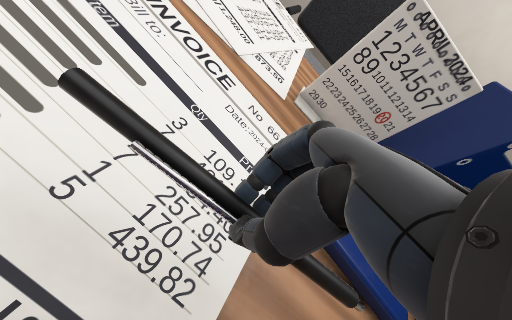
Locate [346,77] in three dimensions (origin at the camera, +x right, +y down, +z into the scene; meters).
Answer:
(0.233, -0.212, 0.522)

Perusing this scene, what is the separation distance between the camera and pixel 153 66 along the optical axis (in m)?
0.315

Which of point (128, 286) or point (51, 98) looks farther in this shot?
point (51, 98)

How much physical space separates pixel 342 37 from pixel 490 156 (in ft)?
4.258

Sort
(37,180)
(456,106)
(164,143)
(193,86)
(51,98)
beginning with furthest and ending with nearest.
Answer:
(456,106) → (193,86) → (51,98) → (37,180) → (164,143)

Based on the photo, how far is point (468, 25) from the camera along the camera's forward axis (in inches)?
56.19

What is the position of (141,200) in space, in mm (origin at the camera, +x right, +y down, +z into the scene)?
(-125, 44, 222)

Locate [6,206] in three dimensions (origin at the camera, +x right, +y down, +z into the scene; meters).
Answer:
(-0.198, 0.037, 0.161)

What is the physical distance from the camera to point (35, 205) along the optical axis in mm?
171

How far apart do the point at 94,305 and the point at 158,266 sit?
5.3 cm

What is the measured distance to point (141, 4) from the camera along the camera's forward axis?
0.360 meters

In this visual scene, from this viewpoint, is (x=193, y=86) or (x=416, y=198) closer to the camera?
(x=416, y=198)

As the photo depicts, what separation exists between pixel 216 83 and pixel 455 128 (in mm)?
586

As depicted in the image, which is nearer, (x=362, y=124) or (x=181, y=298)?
(x=181, y=298)

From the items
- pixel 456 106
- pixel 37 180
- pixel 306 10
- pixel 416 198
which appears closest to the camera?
pixel 416 198

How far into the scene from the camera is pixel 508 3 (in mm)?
1308

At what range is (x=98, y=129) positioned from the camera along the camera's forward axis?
0.227 metres

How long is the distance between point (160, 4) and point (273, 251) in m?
0.497

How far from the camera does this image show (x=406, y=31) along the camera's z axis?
42.9 centimetres

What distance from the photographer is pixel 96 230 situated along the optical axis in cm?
18.8

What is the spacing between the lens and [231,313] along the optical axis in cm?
23.0

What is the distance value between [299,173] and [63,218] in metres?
0.207

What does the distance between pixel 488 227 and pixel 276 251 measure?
0.217 feet
